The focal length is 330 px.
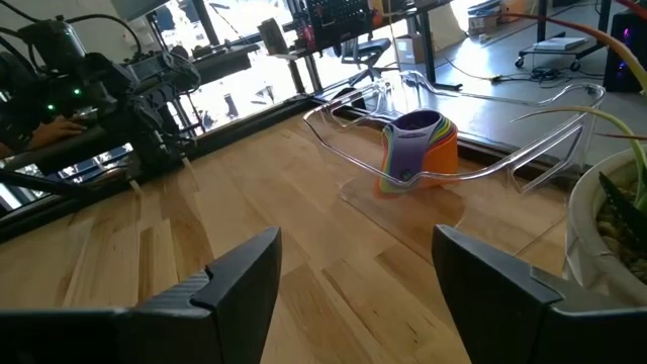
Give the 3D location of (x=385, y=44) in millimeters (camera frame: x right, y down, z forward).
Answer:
(659, -1612, 3810)

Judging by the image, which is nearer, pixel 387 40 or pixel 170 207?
pixel 170 207

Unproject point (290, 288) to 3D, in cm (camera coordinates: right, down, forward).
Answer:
(-3.7, 10.0, 30.9)

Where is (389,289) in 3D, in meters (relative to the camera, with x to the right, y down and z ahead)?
(0.051, 0.091, 0.277)

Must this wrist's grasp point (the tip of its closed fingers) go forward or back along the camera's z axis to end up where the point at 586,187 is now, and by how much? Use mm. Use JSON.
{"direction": "forward", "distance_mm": 92}

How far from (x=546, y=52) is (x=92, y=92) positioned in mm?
3655

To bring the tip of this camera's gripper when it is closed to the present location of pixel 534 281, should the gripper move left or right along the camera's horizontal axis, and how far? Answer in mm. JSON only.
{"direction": "right", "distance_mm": 32}

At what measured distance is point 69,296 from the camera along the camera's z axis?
0.393m

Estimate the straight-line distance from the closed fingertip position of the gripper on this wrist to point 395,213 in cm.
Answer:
26.1

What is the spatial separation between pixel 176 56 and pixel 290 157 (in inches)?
17.06

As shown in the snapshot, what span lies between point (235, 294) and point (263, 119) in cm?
74.3

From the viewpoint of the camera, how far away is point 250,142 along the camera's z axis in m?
0.704

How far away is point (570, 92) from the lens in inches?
93.33

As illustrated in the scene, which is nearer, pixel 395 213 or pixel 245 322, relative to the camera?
pixel 245 322

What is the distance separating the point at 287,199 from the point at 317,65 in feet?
11.903

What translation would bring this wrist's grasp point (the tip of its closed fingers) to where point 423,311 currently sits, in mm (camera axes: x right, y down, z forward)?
(62, 81, 142)

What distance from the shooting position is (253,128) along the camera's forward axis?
0.758 meters

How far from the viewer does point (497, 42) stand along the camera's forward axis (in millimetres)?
4061

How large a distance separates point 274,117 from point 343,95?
0.173m

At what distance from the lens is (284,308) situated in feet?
0.950

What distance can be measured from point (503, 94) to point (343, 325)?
3.020 m

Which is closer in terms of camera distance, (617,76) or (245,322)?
(245,322)

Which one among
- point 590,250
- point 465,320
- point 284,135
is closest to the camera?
point 465,320

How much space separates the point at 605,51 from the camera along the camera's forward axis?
278.4cm

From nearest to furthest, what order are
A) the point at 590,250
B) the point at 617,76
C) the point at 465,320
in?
the point at 465,320 → the point at 590,250 → the point at 617,76

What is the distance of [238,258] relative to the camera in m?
0.078

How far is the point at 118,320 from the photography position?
3.4 cm
